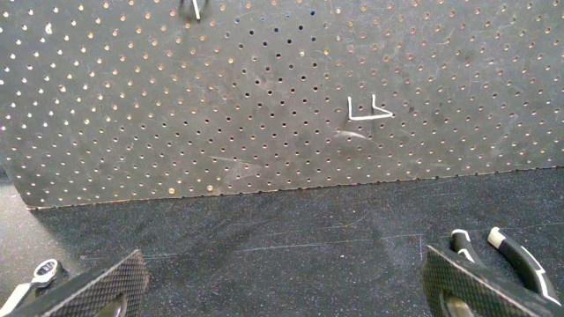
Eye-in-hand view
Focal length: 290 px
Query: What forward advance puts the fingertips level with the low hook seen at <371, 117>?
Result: 25.8 centimeters
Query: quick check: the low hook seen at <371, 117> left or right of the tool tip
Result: Right
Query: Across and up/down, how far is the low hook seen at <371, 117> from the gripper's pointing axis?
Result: Right 9.5 centimeters; down 3.2 centimeters
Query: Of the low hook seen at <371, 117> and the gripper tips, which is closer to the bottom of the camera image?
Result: The gripper tips
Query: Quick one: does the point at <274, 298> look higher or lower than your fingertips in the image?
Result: Lower
